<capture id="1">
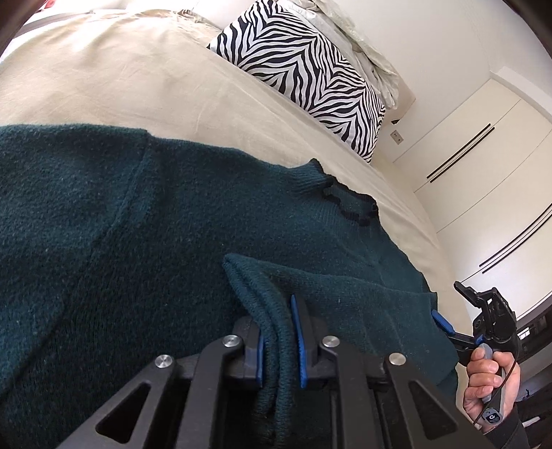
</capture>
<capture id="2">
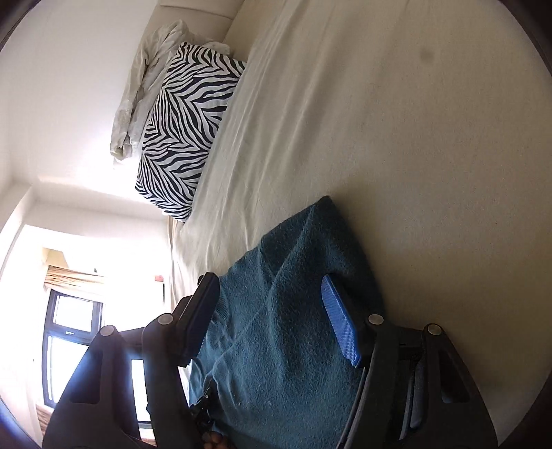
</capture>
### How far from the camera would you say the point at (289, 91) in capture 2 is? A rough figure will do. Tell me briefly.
Maybe 0.19 metres.

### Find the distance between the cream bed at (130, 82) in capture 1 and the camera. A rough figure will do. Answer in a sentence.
I'd estimate 0.13 metres.

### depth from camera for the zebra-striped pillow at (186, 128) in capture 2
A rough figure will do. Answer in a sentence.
It's roughly 0.50 metres from the lens.

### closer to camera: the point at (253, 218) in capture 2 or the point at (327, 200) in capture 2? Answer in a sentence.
It looks like the point at (327, 200) in capture 2 is nearer.

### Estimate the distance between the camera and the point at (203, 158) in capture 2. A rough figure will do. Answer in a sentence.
It's 0.55 metres away.

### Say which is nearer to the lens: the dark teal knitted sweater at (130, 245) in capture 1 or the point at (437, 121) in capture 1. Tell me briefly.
The dark teal knitted sweater at (130, 245) in capture 1.

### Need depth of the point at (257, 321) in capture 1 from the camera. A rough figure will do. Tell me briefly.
About 0.09 metres from the camera.

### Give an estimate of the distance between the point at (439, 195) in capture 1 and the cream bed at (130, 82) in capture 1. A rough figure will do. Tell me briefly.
2.23 metres or so.

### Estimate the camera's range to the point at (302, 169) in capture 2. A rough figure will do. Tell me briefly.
About 0.16 metres.

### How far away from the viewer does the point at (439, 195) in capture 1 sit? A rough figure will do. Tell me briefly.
Roughly 1.63 metres.

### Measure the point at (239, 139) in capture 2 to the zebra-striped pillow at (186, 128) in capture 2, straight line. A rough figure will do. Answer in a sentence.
It's about 0.30 metres.

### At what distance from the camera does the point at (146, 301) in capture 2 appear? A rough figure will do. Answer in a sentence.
It's about 2.21 metres away.

